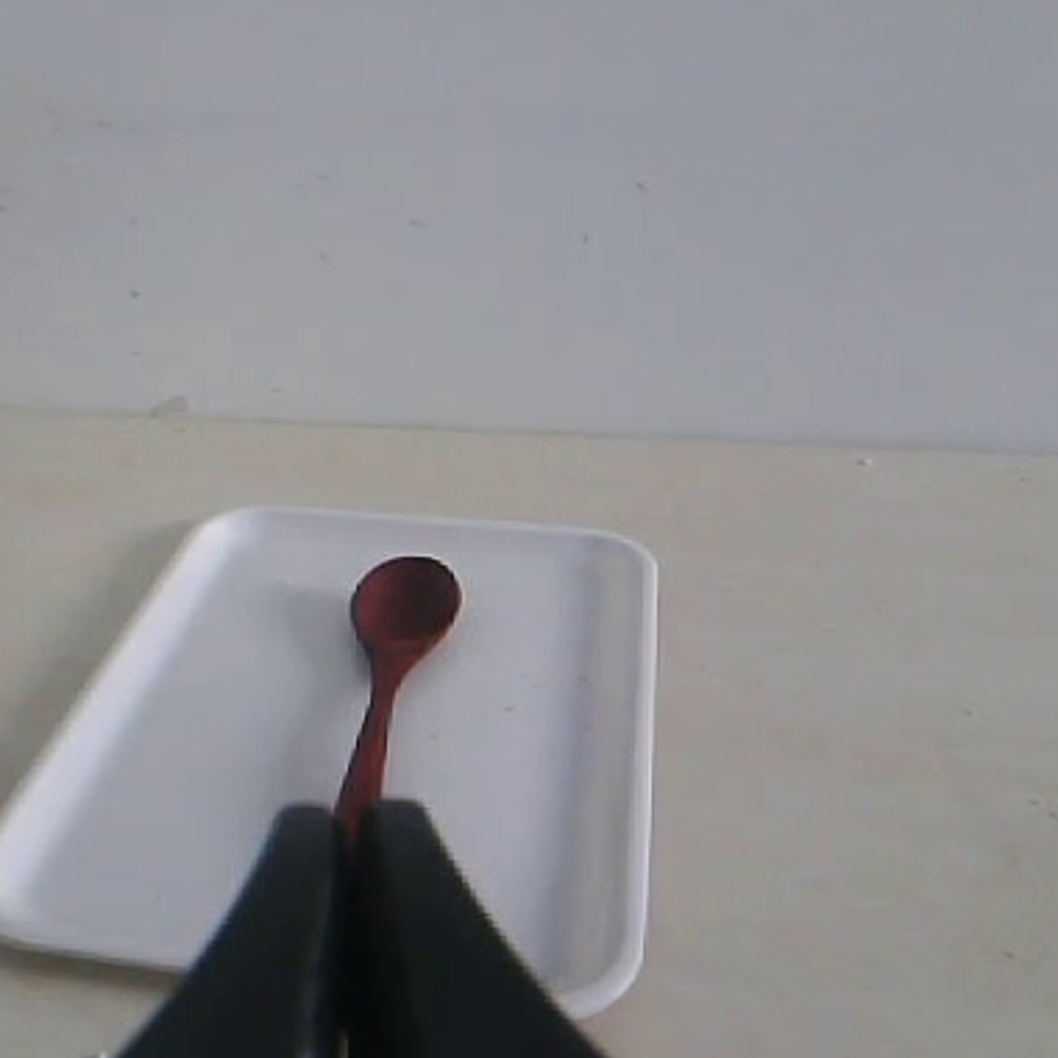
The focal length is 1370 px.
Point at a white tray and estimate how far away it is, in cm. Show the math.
Position in the image: (218, 716)
Endpoints: (69, 714), (650, 780)
Size in the image = sqrt((650 - 69)**2 + (780 - 714)**2) = 585 px
Physical size ~ 19.7 cm
Distance from the camera = focal length * physical size / size in the image = 1370 * 19.7 / 585 = 46.1 cm
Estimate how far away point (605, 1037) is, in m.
0.360
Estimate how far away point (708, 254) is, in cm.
63.3
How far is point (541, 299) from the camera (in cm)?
65.8
